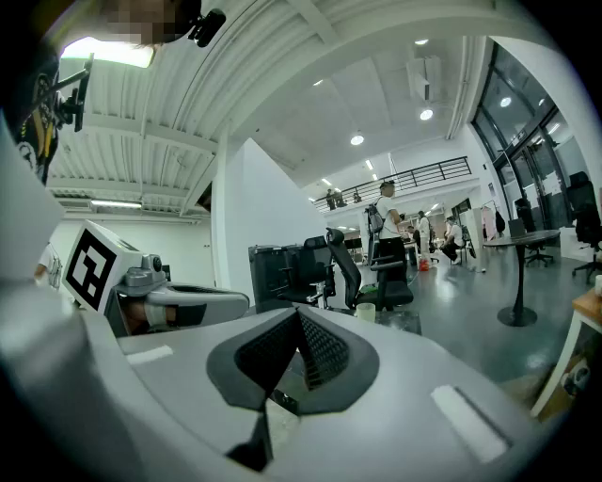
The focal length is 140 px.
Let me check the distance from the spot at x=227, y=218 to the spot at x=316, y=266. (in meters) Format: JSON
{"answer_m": 1.31}
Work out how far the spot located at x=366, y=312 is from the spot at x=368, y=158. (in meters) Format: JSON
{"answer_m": 7.61}
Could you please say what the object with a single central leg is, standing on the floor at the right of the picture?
It is a small pedestal table with a round dark base.
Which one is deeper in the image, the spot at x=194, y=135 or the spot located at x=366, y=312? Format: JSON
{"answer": "spot at x=194, y=135"}
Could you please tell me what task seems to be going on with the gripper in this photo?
Moving a hand-held gripper around indoors
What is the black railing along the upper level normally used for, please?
Keeping people from falling
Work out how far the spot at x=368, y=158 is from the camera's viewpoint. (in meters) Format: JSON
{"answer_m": 6.05}
